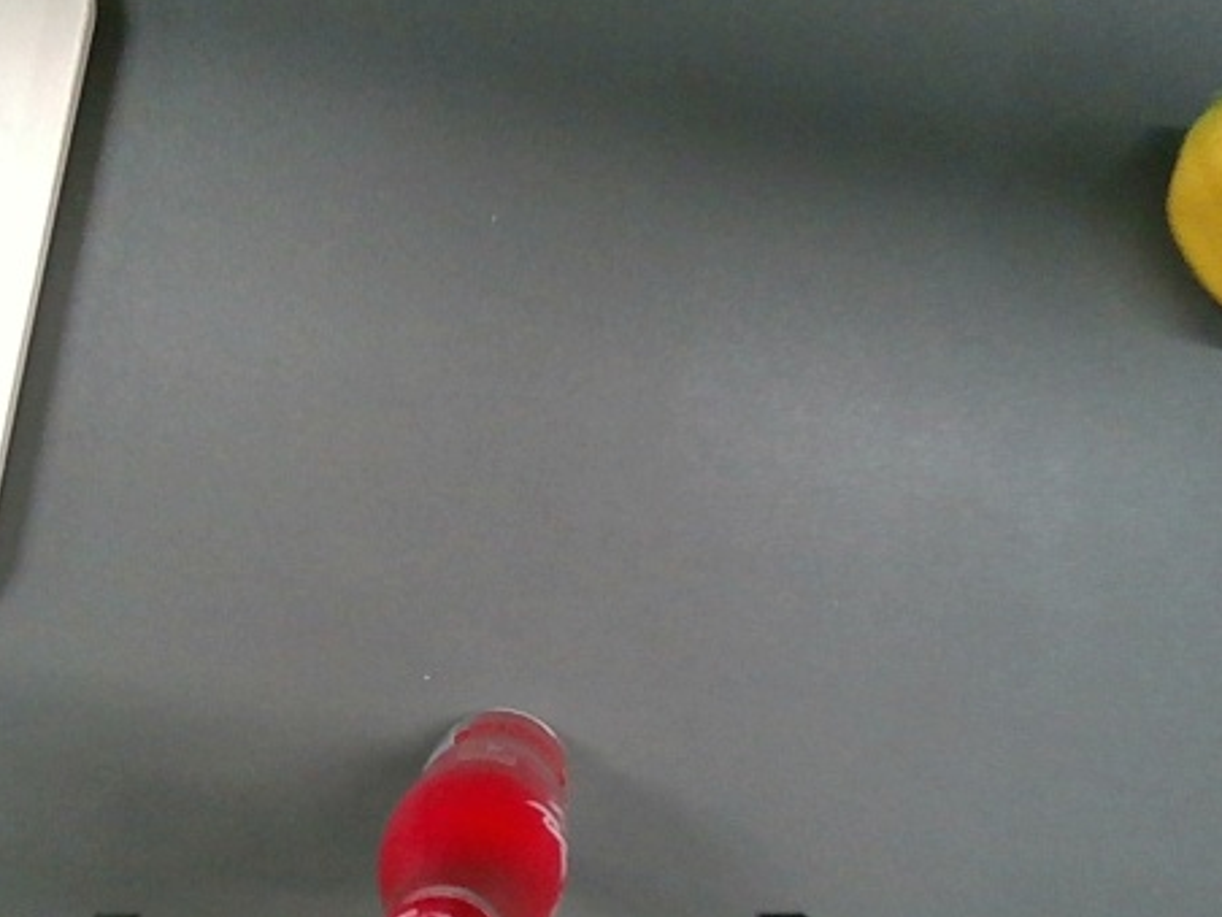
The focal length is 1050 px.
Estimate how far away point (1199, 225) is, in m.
0.356
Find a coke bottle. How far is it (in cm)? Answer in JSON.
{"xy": [433, 864], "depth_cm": 24.9}
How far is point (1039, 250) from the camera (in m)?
0.379
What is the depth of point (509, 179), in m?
0.386
